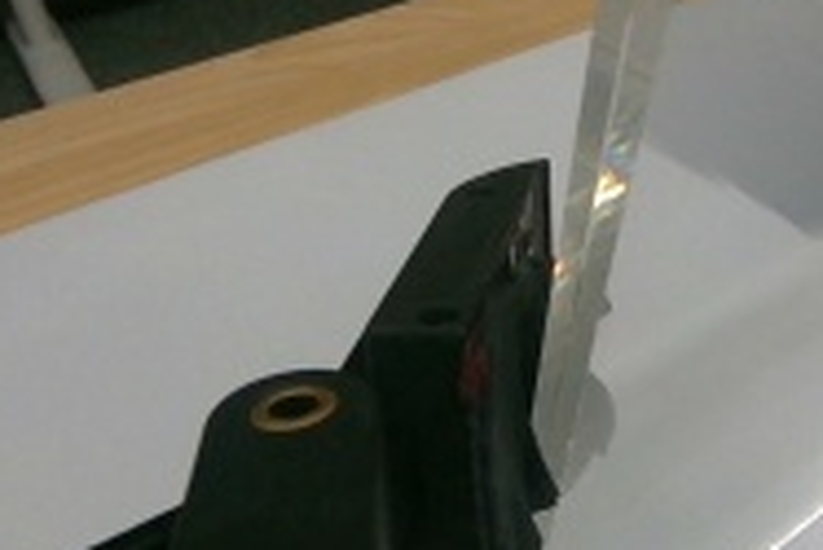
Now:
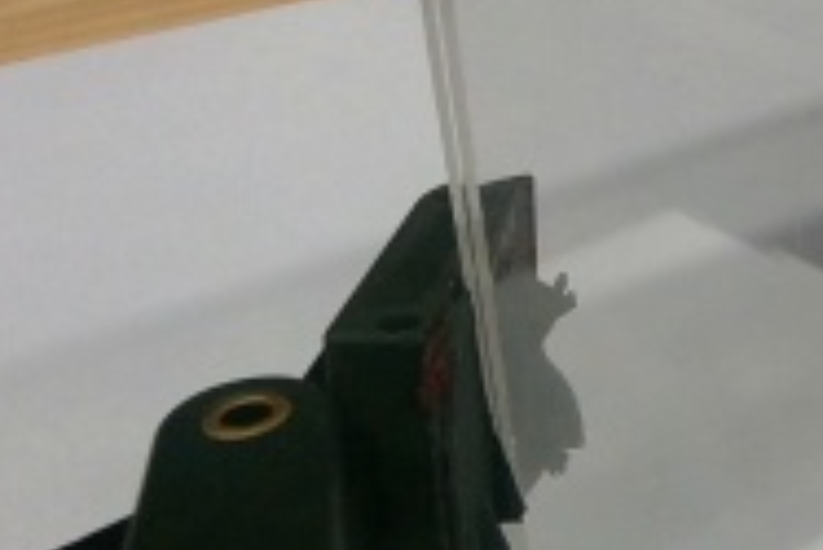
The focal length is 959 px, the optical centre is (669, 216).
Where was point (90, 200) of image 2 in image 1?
[54, 396]
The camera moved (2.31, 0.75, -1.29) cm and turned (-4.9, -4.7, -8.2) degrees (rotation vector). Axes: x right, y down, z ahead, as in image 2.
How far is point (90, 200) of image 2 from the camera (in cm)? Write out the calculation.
Same point in image 1: (54, 396)
Lens distortion: small
Without the rotation = (54, 396) rotated by (4.9, 4.7, 8.2) degrees = (152, 227)
Parallax in x = 152 - 90 = 62 px
Pixels from centre = 152 - 669 = -517 px
Depth = (focal length · move right - pixels from centre · move ahead) / parallax = (959 · 2.31 - (-517) · (-1.29)) / 62 = (2215.29 - 666.93) / 62 = 1548.36 / 62 = 25.0 cm
